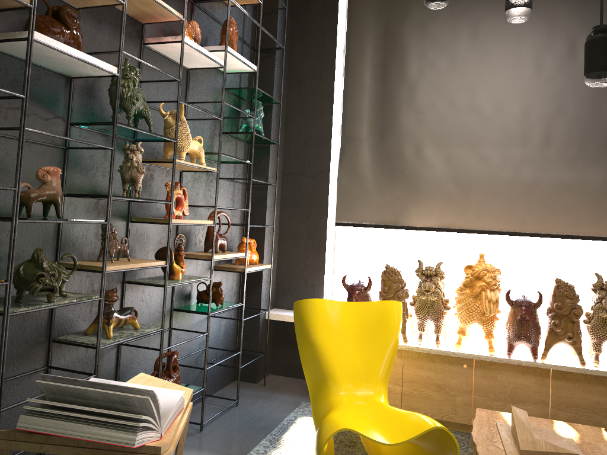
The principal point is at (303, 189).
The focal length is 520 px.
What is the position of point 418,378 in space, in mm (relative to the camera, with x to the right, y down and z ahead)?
(768, 1265, 3513)

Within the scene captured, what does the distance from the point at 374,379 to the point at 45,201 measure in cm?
191

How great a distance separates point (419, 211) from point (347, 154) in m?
0.76

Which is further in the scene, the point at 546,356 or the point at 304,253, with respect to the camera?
the point at 304,253

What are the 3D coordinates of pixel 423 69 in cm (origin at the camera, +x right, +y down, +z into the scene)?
(97, -98, 425)

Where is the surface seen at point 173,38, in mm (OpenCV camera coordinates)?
(-726, -841, 2925)

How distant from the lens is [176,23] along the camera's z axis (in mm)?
3295

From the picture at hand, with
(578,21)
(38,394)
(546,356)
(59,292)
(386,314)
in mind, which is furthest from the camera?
(578,21)

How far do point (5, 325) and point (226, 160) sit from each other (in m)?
2.04

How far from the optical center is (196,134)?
3.57 metres

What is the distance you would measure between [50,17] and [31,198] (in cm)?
74

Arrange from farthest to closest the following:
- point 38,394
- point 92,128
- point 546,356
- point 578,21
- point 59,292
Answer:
1. point 578,21
2. point 546,356
3. point 92,128
4. point 59,292
5. point 38,394

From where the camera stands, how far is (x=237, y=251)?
3958 millimetres

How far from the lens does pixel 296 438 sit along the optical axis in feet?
10.4

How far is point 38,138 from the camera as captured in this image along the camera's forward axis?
7.57 ft

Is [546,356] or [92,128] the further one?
[546,356]

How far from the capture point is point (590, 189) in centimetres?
380

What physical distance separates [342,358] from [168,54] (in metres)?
2.05

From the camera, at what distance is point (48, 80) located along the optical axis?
235 centimetres

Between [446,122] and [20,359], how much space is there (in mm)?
3290

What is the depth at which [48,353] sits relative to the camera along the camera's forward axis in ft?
7.87

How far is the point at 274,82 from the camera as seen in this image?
4.37 metres

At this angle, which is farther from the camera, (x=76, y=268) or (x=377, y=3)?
(x=377, y=3)
